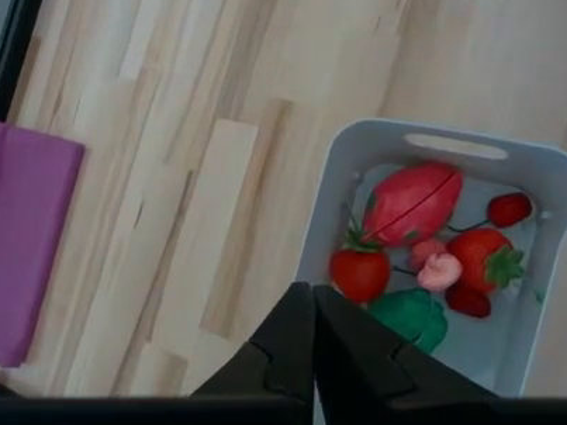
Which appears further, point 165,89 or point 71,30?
point 71,30

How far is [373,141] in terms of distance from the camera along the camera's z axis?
300 mm

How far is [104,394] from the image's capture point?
398mm

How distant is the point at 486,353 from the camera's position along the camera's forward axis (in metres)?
0.31

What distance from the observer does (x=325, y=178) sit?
281mm

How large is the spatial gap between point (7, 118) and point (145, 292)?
0.26 metres

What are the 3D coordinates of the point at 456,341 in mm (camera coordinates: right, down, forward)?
(120, 90, 317)

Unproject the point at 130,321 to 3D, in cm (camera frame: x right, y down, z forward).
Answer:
(-13.8, 9.8, 40.0)

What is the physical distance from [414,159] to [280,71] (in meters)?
0.14

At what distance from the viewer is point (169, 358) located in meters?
0.38

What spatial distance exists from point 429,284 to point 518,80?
164 mm

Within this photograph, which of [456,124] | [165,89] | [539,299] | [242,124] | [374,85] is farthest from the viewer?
[165,89]

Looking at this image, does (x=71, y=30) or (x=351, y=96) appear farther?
(x=71, y=30)

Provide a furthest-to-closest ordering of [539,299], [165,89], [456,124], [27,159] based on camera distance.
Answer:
[27,159], [165,89], [456,124], [539,299]

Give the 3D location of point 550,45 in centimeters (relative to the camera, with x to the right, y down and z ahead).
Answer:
(18.6, -11.6, 32.4)

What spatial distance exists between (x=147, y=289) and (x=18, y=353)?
5.92 inches

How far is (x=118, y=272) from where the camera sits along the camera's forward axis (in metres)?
0.41

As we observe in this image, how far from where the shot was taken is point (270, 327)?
3.16 inches

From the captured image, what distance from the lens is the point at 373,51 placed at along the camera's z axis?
1.193 ft

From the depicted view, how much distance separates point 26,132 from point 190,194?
0.653 feet

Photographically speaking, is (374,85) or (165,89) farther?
(165,89)

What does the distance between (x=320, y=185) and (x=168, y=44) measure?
24.2 centimetres

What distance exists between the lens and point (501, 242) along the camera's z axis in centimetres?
28.8
